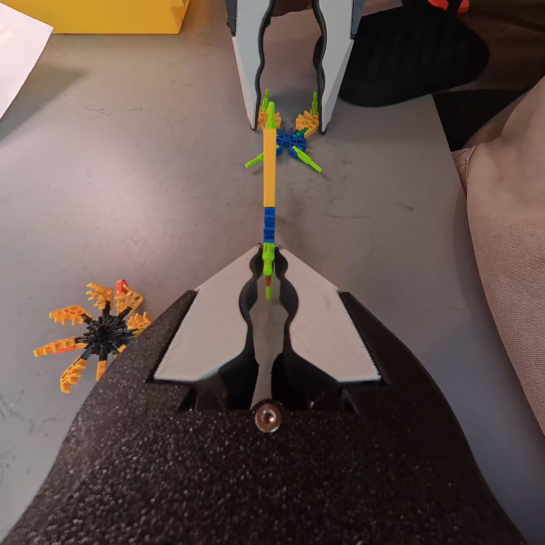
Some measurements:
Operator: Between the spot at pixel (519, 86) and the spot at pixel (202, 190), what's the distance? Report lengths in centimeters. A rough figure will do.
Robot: 201
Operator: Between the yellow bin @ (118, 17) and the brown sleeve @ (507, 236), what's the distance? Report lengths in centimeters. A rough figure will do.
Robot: 47
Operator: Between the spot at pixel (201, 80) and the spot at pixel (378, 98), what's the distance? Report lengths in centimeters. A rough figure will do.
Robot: 20
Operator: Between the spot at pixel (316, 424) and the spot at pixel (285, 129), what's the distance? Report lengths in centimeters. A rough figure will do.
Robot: 25
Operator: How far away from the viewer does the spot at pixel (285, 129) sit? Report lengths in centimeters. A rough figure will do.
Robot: 23
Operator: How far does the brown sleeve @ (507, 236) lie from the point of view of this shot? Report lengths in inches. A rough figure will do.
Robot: 6
